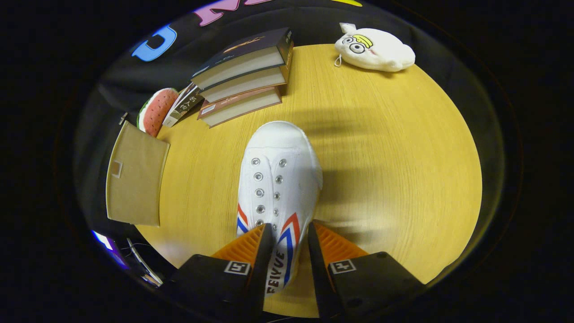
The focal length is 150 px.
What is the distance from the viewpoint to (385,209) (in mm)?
139

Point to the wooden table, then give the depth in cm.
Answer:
(394, 170), 14.9 cm

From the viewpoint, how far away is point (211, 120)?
0.828 ft

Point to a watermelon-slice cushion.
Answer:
[155,110]

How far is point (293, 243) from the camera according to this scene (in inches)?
4.69

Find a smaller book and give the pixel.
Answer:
(183, 106)

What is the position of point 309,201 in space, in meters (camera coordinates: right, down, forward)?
(0.018, 0.036, 0.134)

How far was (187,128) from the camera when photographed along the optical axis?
31.5cm

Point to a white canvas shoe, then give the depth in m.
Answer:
(278, 175), 0.138 m

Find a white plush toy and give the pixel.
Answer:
[376, 49]

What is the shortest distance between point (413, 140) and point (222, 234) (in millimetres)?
324

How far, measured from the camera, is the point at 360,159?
168 millimetres

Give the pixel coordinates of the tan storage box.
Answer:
(134,175)

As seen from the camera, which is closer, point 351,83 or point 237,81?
point 237,81

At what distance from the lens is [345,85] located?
0.704ft

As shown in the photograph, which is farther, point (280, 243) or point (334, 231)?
point (334, 231)

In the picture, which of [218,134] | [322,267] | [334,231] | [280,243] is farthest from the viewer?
[218,134]

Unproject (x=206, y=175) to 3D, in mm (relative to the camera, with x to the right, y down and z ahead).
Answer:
(-151, 16, 234)

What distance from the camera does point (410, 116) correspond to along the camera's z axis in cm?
16.0

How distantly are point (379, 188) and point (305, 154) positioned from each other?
10.0cm

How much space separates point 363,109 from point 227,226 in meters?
0.288

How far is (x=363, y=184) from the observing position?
15.7 centimetres

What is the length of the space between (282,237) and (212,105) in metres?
0.284
